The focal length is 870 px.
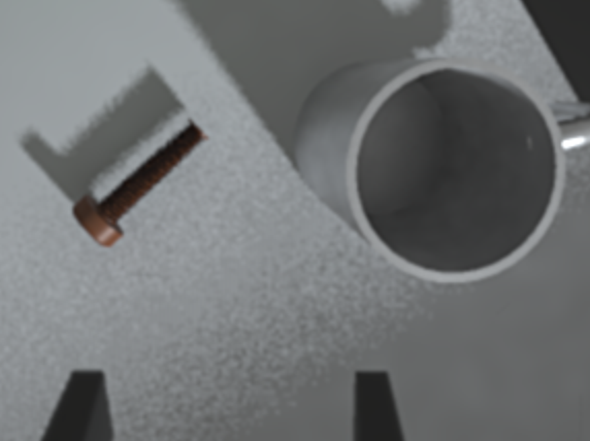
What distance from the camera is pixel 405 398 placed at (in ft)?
1.313

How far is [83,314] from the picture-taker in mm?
373

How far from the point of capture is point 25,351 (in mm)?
372

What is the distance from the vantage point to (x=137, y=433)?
1.264ft

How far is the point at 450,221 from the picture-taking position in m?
0.331

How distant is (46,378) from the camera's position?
14.78 inches
